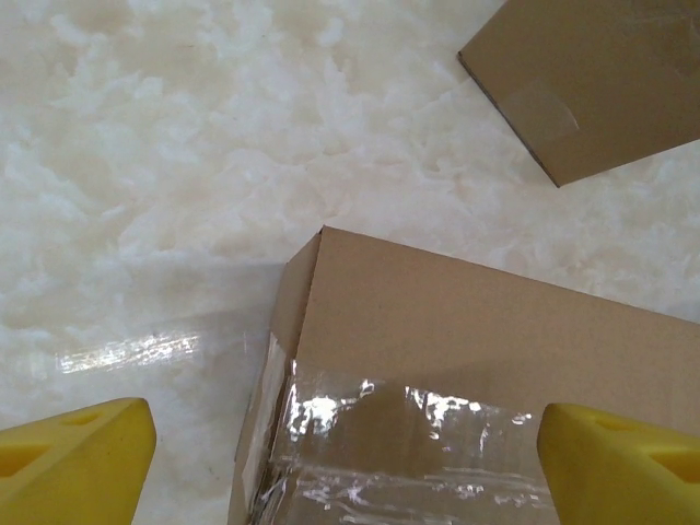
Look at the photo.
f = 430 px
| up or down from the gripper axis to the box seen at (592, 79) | up |
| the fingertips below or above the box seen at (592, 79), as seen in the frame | below |
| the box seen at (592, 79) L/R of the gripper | right |
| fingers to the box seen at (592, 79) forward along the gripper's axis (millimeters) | 213 |
